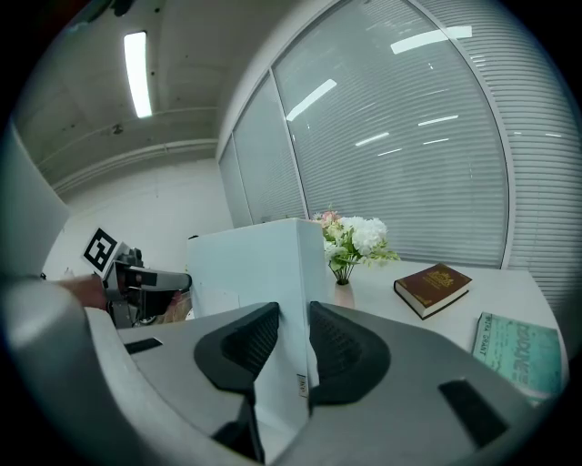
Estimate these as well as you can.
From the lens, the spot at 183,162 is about 2.2 meters away.
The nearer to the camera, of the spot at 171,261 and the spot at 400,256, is the spot at 400,256.
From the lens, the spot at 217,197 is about 2.6 meters away.
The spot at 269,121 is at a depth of 1.0 meters.
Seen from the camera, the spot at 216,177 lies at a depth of 2.6 meters.
